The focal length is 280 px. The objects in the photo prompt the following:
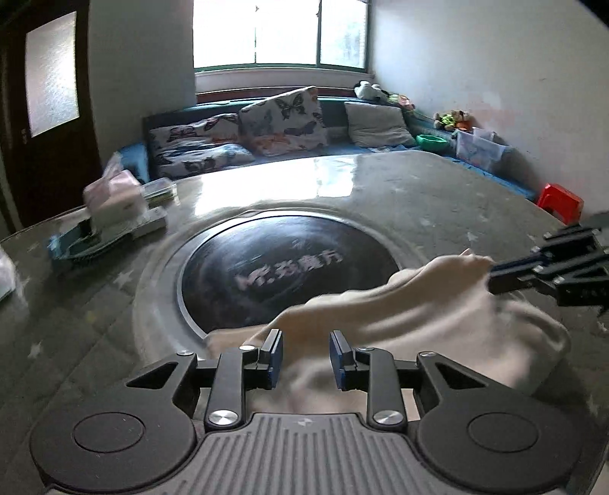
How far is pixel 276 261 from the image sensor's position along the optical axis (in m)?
0.299

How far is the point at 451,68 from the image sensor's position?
184.1cm

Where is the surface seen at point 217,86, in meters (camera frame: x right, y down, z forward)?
(-0.808, -1.664, 2.120)

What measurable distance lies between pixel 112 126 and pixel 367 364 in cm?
216.8

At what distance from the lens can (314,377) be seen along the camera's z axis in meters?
0.155

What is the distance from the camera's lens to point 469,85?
1.770m

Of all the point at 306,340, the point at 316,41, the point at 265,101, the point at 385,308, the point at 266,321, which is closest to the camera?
the point at 306,340

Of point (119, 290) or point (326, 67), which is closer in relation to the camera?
point (119, 290)

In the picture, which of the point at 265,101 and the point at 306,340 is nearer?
the point at 306,340

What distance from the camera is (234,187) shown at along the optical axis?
1.516 ft

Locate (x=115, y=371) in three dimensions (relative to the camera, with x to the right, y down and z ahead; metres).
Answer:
(-0.149, 0.082, 0.174)

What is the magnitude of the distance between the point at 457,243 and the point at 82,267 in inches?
18.92

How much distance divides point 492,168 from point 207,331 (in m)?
2.242

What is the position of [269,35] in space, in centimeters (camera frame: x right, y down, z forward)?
(-37.2, -236.7, 213.6)

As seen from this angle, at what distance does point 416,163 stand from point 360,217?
1.172ft

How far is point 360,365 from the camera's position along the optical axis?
0.101 metres

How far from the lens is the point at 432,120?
7.157 ft

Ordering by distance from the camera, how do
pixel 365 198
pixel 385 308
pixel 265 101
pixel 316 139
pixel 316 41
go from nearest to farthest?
pixel 385 308 < pixel 365 198 < pixel 265 101 < pixel 316 139 < pixel 316 41

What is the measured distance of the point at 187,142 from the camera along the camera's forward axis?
5.094 ft

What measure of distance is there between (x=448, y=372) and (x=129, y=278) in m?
0.301

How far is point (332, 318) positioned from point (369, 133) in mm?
2301

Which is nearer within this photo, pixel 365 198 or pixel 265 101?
pixel 365 198

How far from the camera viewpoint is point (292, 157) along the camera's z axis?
1.739 metres
